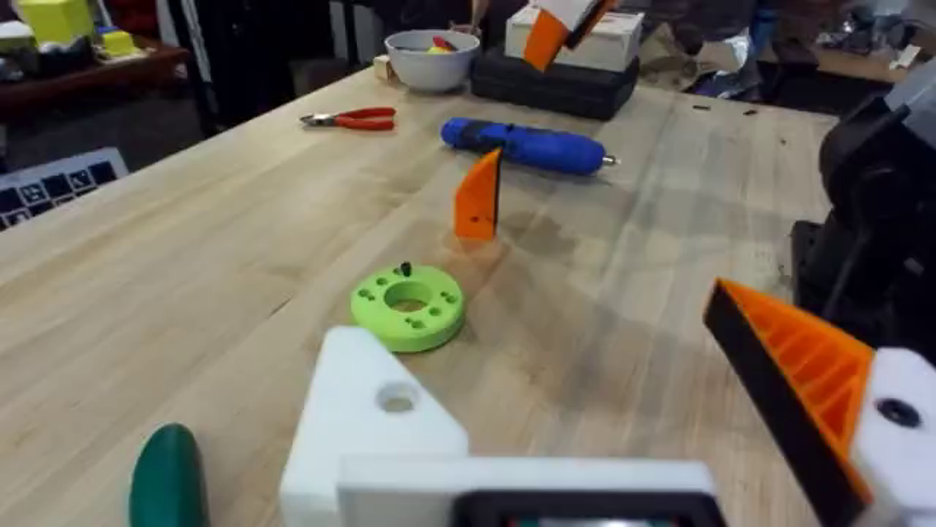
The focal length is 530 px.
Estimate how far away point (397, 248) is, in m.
0.508
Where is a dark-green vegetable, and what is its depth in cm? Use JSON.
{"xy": [167, 476], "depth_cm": 28.0}
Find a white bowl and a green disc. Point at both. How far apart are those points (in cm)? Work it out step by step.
White bowl: at (432, 59), depth ≈ 80.2 cm
Green disc: at (407, 305), depth ≈ 43.4 cm
Gap in the image plane ≈ 34.5 cm
Depth gap = 80.2 − 43.4 = 36.8 cm
Straight-line distance = √(gap in the image plane² + depth gap²) = √(34.5² + 36.8²) = 50.4 cm
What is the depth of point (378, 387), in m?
0.137
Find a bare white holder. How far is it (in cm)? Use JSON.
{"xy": [372, 425], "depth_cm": 12.7}
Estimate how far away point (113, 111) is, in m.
3.260
